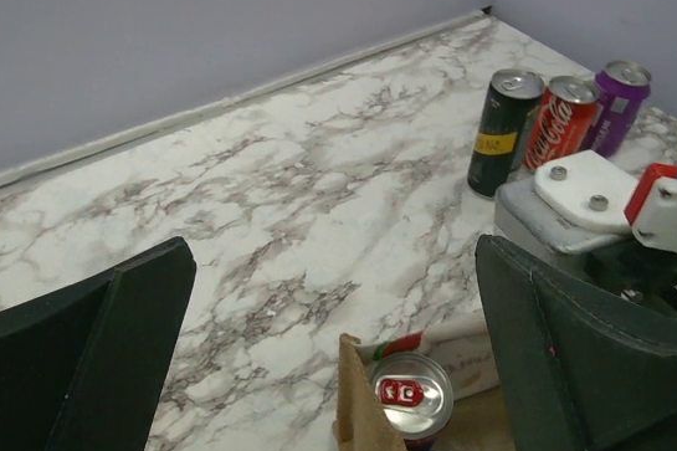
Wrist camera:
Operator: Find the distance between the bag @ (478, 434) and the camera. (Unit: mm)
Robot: Around 393 millimetres
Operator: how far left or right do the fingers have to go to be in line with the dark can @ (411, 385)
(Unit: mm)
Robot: 40 millimetres to the right
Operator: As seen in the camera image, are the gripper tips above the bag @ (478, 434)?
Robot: Yes
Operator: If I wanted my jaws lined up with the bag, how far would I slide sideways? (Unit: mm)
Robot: 106 millimetres to the right
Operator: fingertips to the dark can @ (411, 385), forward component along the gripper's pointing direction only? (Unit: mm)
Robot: Around 14 millimetres
